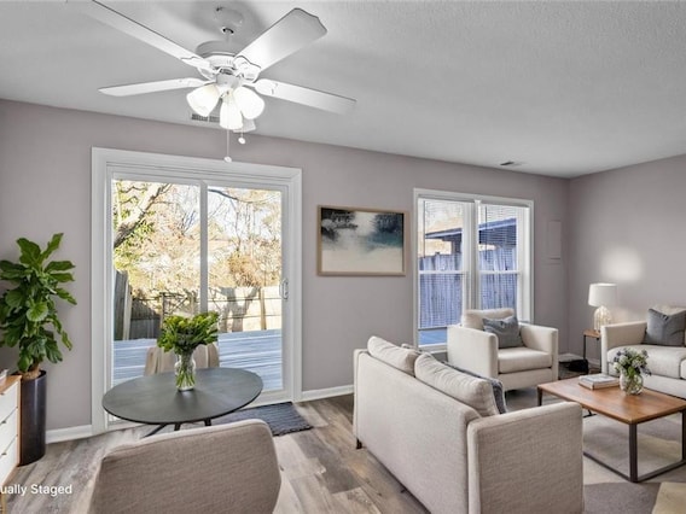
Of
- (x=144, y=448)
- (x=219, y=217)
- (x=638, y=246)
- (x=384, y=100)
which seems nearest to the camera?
(x=144, y=448)

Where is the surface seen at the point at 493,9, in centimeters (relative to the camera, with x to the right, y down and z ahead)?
(71, -117, 180)

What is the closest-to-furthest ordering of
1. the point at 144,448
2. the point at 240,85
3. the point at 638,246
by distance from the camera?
the point at 144,448 → the point at 240,85 → the point at 638,246

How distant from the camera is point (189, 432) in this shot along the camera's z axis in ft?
4.57

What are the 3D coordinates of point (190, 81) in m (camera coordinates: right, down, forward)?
(-0.74, -0.85, 1.88)

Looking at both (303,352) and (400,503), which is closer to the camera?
(400,503)

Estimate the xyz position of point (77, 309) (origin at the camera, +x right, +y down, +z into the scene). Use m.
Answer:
(-2.08, 0.41, 3.05)

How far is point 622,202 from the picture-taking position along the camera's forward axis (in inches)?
190

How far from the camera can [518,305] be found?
206 inches

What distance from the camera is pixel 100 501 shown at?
1.24 metres

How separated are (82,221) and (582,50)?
11.9 feet

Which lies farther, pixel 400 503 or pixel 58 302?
pixel 58 302

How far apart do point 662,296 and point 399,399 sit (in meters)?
4.01

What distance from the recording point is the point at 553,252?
536 cm

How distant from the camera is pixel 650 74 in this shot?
7.96 ft

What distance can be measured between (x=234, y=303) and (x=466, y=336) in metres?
2.36

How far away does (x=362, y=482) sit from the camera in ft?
7.78

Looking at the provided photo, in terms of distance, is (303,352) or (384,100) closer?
(384,100)

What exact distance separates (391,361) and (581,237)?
424 centimetres

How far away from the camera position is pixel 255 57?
163 cm

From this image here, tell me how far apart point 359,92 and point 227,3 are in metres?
1.15

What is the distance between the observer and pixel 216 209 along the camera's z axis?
361cm

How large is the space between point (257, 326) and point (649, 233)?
182 inches
